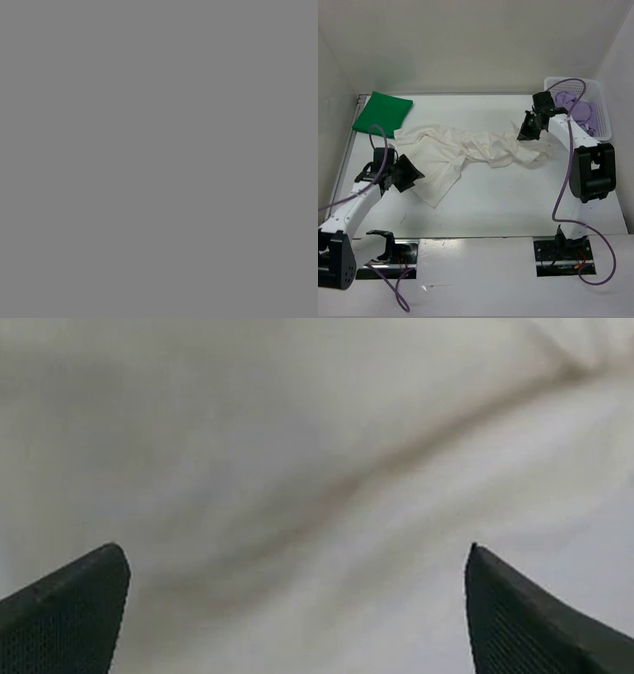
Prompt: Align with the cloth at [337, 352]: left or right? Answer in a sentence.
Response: I'm going with right.

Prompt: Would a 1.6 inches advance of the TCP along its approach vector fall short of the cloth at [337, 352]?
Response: yep

